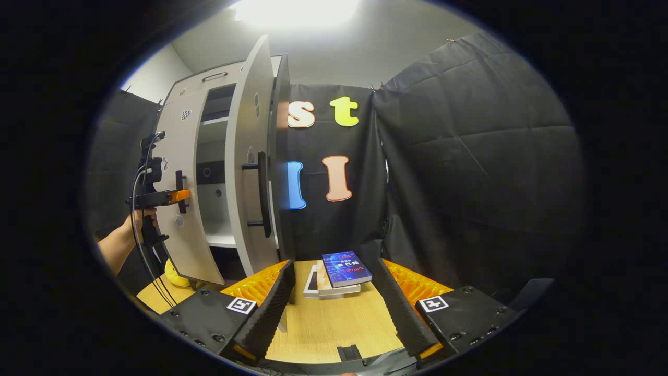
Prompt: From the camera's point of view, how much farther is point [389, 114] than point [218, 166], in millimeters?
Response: Looks like 286 mm.

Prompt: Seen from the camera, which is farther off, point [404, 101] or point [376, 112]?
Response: Point [376, 112] is further.

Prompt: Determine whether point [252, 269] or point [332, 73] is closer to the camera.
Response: Point [252, 269] is the nearer one.

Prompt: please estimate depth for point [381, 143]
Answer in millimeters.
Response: Looks like 1054 mm.

